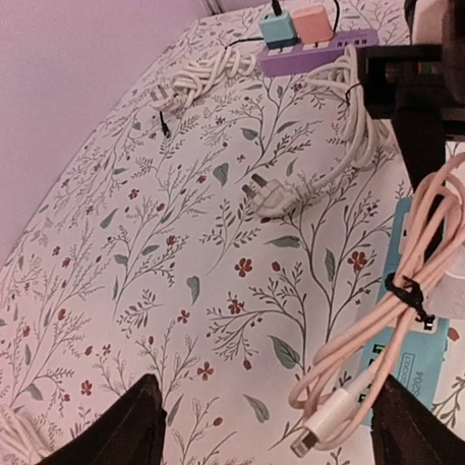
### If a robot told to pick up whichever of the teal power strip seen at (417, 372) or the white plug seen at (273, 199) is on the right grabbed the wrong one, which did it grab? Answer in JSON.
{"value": "the white plug"}

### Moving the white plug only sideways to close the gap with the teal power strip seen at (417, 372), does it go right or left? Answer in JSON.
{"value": "right"}

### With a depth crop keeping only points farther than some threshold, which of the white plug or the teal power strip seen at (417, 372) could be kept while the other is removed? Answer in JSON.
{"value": "the white plug"}

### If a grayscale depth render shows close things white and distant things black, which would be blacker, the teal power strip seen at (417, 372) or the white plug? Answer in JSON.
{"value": "the white plug"}

